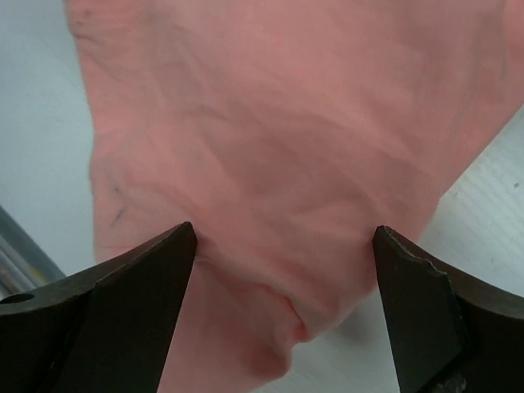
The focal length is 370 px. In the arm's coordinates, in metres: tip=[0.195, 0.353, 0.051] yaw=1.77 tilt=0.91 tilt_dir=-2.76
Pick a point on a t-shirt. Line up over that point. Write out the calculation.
T-shirt: pixel (299, 131)
Spot straight below the gripper: (284, 234)
Gap right in the image ≈ 0.005 m
Gap up in the image ≈ 0.042 m
Image right, in the arm's axes = (cos(yaw), sin(yaw)) = (cos(1.77), sin(1.77)) = (-0.198, 0.980)
Image up, in the arm's axes = (-sin(yaw), cos(yaw)) = (-0.980, -0.198)
Move = gap right · image right + gap up · image up = 0.005 · (-0.198, 0.980) + 0.042 · (-0.980, -0.198) = (-0.042, -0.003) m
Goal = tip + move = (0.195, 0.353) + (-0.042, -0.003) = (0.153, 0.350) m
Length of the move = √((-0.042)² + (-0.003)²) = 0.042 m
Lined up to begin with (within 0.02 m)? 0.042 ≥ 0.02, so no
